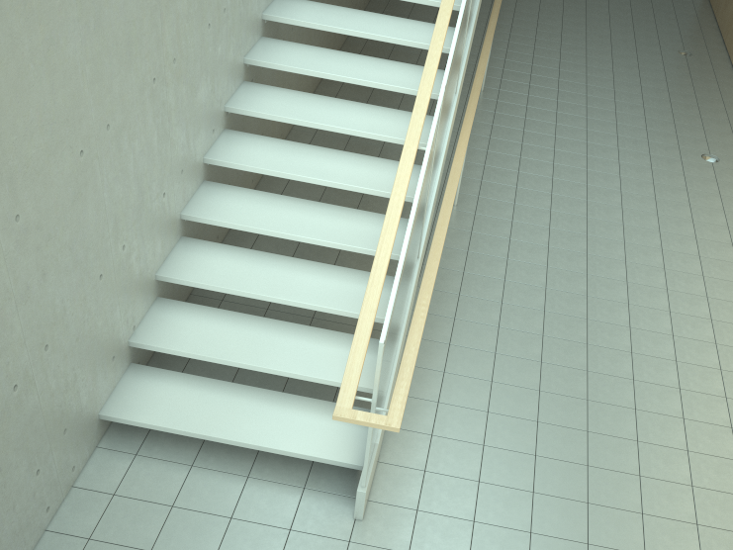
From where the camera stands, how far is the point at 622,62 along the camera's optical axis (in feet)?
36.7

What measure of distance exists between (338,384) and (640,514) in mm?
1912

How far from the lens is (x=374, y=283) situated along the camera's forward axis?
4.39m

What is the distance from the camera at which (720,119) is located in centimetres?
1001

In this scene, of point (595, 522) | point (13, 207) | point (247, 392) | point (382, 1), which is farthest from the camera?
point (382, 1)

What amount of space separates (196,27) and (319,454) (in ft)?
8.84

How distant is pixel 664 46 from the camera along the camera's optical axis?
39.0 ft

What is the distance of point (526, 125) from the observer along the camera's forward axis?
9247 mm

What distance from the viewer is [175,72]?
17.5ft

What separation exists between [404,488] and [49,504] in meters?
1.89

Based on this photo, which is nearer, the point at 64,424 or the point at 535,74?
the point at 64,424

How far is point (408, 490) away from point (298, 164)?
248 centimetres

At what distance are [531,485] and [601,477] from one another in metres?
0.46

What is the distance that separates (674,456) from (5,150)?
3986mm

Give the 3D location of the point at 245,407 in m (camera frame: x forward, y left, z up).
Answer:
(4.87, 0.70, -0.75)

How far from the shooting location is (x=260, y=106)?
6405 millimetres

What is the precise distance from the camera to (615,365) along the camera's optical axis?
586 cm

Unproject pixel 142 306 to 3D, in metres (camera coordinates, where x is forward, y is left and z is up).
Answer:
(5.21, 1.34, -0.20)

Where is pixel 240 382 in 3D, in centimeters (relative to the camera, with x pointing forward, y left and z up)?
(532, 79, -67)

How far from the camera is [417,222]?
15.9 ft

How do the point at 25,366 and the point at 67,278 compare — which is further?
the point at 67,278

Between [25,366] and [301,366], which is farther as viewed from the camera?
[301,366]

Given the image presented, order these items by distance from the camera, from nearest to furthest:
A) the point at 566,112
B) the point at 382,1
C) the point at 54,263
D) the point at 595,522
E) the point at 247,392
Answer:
the point at 54,263 → the point at 595,522 → the point at 247,392 → the point at 566,112 → the point at 382,1
